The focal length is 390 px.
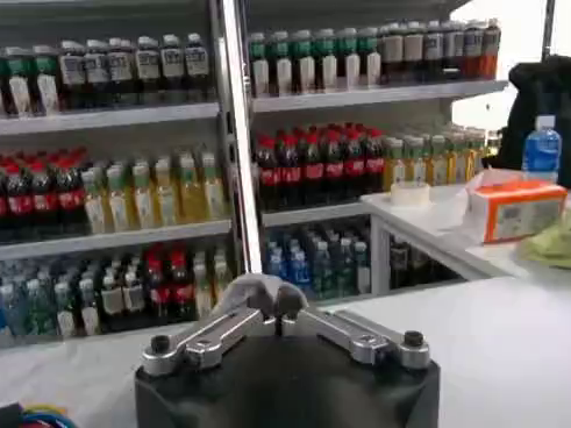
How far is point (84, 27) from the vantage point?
50.71 inches

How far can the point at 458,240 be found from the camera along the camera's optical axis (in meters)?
0.746

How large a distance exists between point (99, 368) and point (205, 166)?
840mm

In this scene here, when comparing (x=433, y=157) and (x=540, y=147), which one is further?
(x=433, y=157)

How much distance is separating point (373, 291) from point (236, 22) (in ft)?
2.796

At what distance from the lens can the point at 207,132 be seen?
4.939 ft

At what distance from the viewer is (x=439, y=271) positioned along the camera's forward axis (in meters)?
1.415

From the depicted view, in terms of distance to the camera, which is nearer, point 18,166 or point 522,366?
point 522,366

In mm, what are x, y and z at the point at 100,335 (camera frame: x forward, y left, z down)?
(1201, 599, 392)

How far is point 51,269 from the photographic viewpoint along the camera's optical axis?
49.92 inches

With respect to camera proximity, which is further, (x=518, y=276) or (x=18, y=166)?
(x=18, y=166)

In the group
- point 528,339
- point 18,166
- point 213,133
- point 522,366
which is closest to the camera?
point 522,366

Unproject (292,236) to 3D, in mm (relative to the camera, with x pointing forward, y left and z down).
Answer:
(1474, -24, 87)

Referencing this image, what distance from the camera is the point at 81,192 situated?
1.131 m

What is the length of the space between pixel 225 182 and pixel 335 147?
0.376m

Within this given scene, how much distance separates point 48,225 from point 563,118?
58.63 inches

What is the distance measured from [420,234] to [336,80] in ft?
2.096

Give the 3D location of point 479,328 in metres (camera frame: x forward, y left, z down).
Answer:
(0.454, -0.225, 0.133)

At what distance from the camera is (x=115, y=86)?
1.118 m

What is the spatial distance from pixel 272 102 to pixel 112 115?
0.469m

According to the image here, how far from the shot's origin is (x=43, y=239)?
1.109 meters

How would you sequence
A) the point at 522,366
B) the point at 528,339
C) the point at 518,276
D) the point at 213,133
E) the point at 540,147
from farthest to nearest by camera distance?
1. the point at 213,133
2. the point at 540,147
3. the point at 518,276
4. the point at 528,339
5. the point at 522,366

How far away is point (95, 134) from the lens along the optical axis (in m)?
1.393
